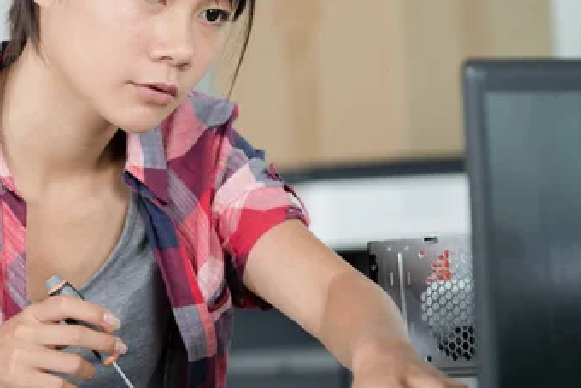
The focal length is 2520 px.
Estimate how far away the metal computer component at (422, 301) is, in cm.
199.6
